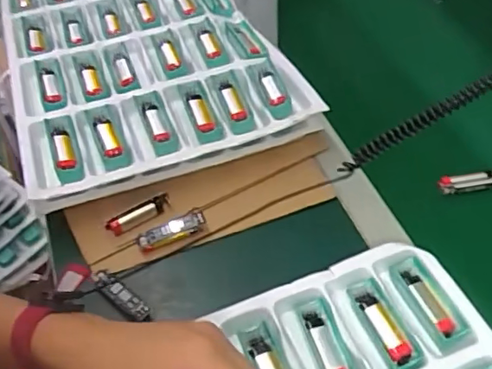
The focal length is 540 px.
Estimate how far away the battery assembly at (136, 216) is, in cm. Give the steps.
Endpoints: (107, 230), (168, 199)
True span ≈ 7.1 cm
Span in pixels = √((168 − 107)² + (230 − 199)²) = 68 px
Depth = focal length × true span ÷ span in pixels = 540 × 7.1 ÷ 68 = 56.4 cm
